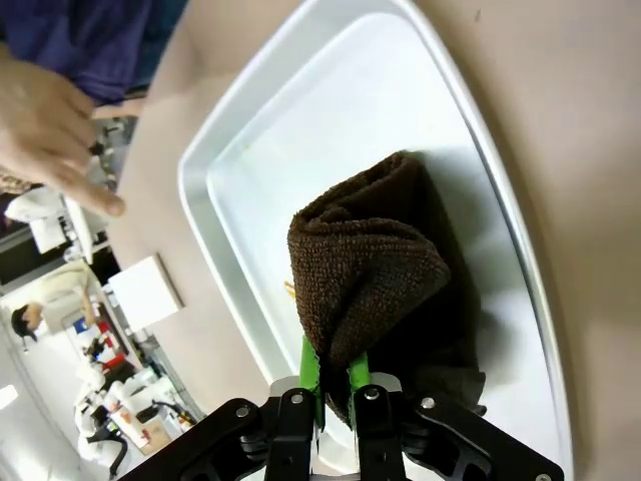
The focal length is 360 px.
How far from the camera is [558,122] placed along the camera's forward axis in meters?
0.120

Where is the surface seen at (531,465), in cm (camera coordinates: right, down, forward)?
(5.0, 5.1, 6.5)

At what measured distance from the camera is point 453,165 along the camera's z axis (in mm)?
167

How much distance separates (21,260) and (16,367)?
1.786 metres

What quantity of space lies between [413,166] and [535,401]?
0.507ft

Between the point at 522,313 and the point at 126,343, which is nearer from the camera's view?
the point at 522,313

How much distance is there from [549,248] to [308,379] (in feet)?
0.396

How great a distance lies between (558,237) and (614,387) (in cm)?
9.0

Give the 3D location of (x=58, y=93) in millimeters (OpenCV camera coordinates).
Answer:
(-196, -117, 205)

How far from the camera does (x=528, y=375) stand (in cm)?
17.5

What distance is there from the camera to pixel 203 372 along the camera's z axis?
0.716 metres

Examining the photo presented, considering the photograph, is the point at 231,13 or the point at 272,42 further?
the point at 231,13

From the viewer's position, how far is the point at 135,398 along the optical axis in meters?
2.089

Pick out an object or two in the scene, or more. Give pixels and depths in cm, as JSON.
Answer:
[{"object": "cloth", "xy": [371, 272], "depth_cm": 11.9}]

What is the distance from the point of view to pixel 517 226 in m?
0.133

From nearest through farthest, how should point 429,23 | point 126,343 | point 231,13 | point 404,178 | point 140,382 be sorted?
1. point 429,23
2. point 404,178
3. point 231,13
4. point 126,343
5. point 140,382

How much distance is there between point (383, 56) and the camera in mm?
168

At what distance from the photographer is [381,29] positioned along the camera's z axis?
6.30 inches
